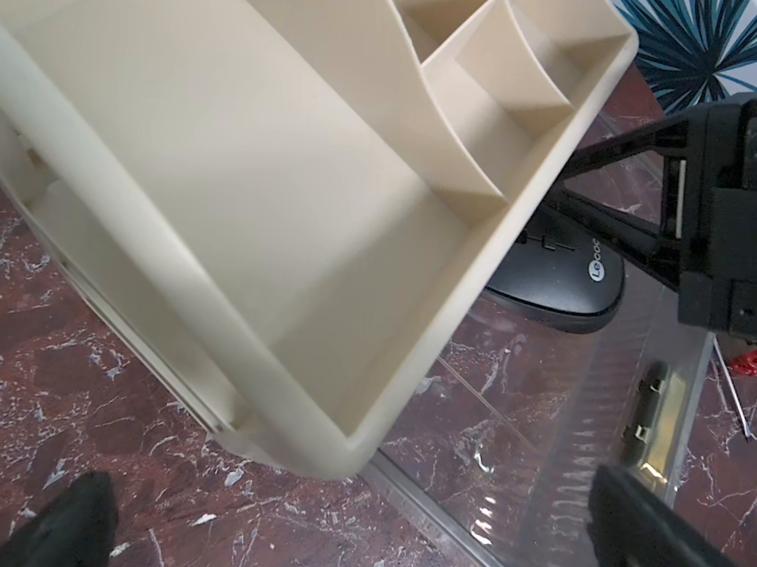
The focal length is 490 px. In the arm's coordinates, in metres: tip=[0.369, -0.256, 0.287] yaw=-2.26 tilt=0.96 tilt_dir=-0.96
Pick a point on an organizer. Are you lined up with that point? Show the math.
Organizer: at (267, 36)
Spot straight below the gripper: (326, 485)
Offset right in the picture ≈ -0.019 m
Offset up in the picture ≈ 0.128 m
Picture right, in the arm's axes = (cos(yaw), sin(yaw)) = (cos(-2.26), sin(-2.26)) = (-0.636, -0.772)
Picture up, in the arm's axes = (-sin(yaw), cos(yaw)) = (0.772, -0.636)
Move = offset right × picture right + offset up × picture up = -0.019 × (-0.636, -0.772) + 0.128 × (0.772, -0.636) = (0.111, -0.067) m
Goal = tip + move = (0.369, -0.256) + (0.111, -0.067) = (0.480, -0.323) m
Length of the move = √(0.111² + (-0.067)²) = 0.130 m
Lined up (within 0.02 m)? 0.130 ≥ 0.02, so no
